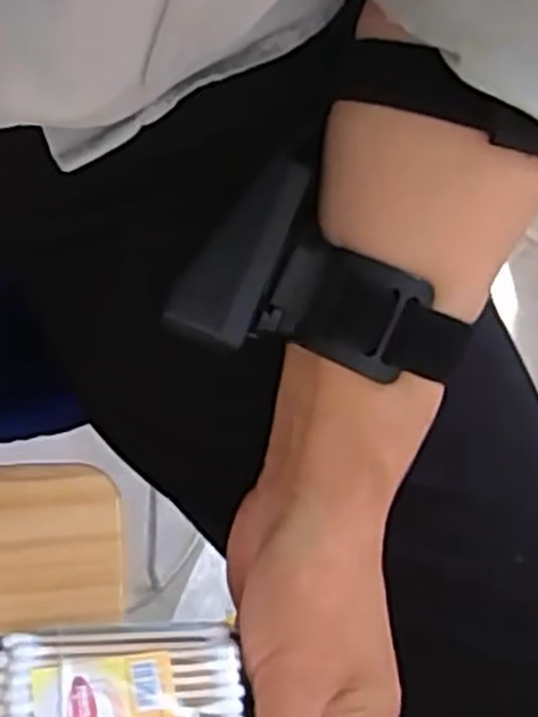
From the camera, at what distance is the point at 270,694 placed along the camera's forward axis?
270mm

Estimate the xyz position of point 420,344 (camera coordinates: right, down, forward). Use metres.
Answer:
(0.049, -0.004, 0.288)

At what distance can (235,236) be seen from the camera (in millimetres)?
302

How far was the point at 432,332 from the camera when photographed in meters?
0.289

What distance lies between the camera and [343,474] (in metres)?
0.287

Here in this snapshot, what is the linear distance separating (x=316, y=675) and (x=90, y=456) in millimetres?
195

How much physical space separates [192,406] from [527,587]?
0.515 feet

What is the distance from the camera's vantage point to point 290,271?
0.988 feet

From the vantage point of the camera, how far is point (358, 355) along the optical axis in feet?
0.925

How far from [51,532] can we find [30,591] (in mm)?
20

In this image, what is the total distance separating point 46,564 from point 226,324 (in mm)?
101

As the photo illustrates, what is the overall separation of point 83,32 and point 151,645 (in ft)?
0.601

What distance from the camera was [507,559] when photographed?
0.349 metres

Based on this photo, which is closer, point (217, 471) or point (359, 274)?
point (359, 274)

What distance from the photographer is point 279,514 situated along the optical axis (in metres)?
0.288

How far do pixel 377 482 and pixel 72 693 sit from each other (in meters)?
0.116

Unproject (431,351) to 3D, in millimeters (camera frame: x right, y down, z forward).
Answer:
(53, -2, 290)

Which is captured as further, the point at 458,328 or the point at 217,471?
the point at 217,471

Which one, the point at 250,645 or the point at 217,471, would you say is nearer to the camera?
the point at 250,645

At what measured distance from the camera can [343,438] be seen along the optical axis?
28.7 cm

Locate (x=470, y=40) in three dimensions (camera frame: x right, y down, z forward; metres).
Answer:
(0.059, -0.093, 0.261)
